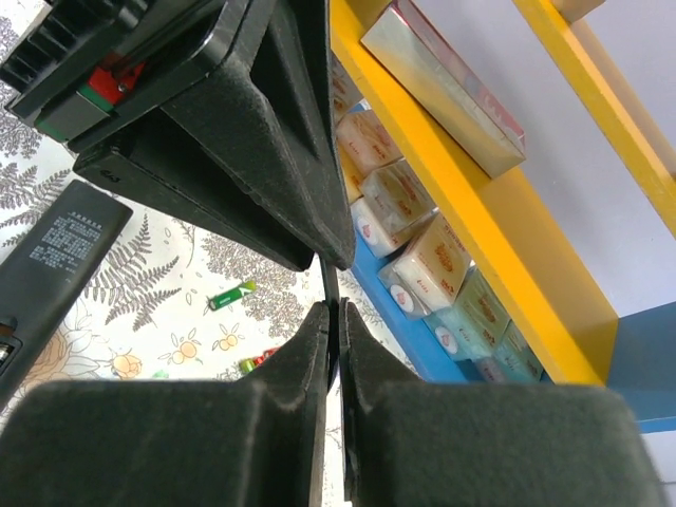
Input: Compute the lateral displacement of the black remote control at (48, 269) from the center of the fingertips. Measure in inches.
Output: left 7.3
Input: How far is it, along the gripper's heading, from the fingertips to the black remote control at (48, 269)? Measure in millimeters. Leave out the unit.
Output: 81
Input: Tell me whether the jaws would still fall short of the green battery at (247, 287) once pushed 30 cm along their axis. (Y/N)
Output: N
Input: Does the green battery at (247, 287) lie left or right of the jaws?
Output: left
